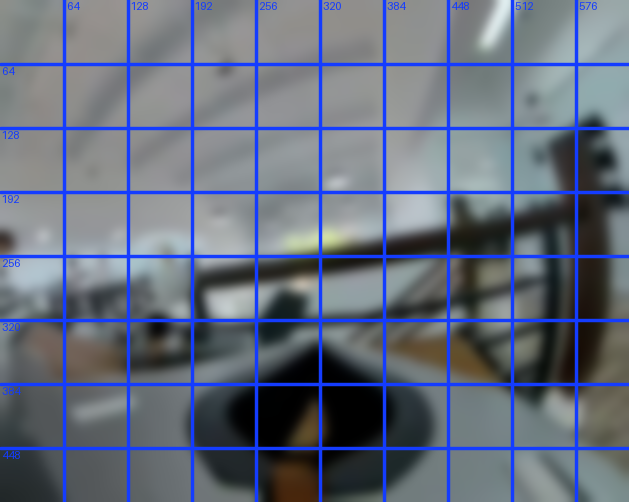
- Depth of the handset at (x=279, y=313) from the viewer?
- Approximately 0.24 metres.
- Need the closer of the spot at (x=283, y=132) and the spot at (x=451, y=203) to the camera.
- The spot at (x=451, y=203).
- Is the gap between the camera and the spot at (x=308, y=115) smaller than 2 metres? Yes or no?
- No.
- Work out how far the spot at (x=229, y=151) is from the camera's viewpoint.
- Approximately 4.26 metres.
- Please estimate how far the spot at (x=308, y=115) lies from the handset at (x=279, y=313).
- Approximately 4.37 metres.
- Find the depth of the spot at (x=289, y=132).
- Approximately 4.03 metres.
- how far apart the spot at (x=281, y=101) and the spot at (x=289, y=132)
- Approximately 0.91 metres.
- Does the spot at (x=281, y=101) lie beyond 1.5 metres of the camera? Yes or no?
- Yes.
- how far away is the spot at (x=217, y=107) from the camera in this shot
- Approximately 2.94 metres.
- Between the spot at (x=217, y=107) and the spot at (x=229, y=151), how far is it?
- Approximately 1.36 metres.
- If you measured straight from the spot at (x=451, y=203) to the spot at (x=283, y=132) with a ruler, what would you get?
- Approximately 3.72 metres.
